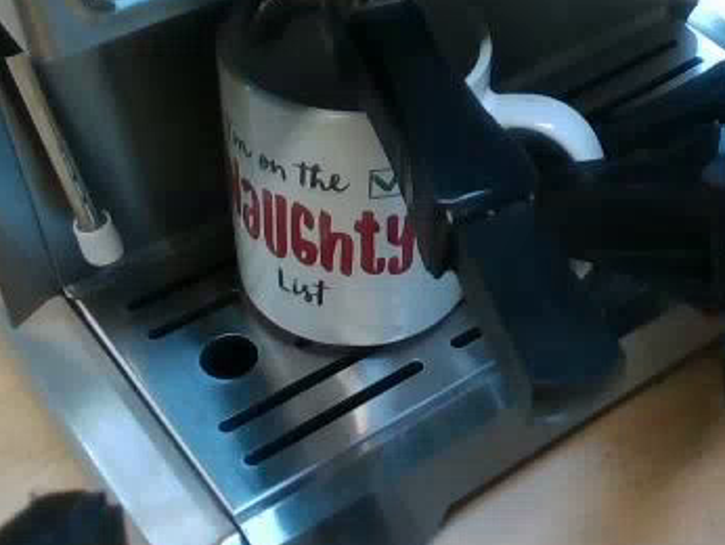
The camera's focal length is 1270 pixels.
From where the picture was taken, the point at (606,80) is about 51 centimetres away.
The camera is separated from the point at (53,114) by 38 centimetres.
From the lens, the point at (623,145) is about 40 centimetres away.
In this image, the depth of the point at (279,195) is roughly 37 centimetres.
